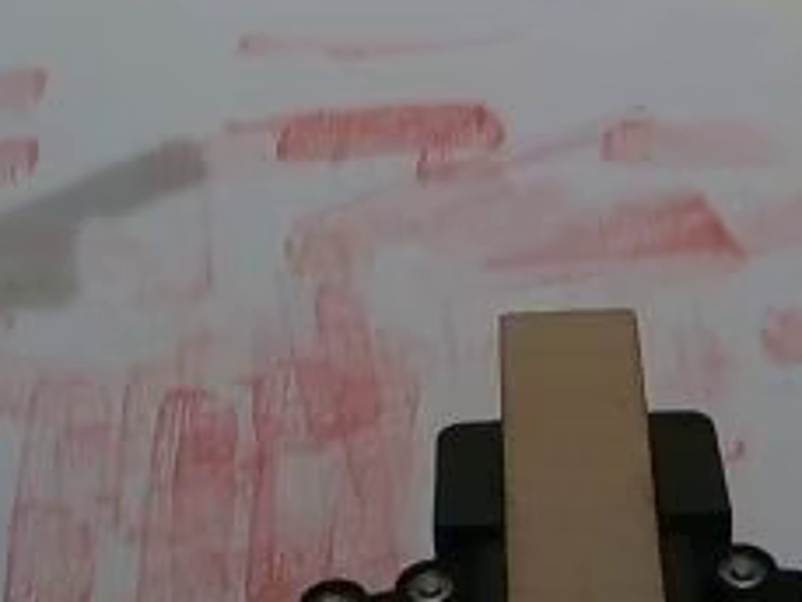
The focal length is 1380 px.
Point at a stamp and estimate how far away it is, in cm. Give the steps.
Pixel: (576, 491)
Opposite edges: (506, 529), (656, 520)
Size in the image = √((656 - 506)² + (529 - 520)²) = 150 px
Physical size ≈ 1.6 cm
Distance = focal length × physical size / size in the image = 1380 × 1.6 / 150 = 14.7 cm
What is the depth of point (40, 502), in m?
0.197
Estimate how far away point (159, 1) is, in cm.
27.6
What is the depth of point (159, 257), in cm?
23.0
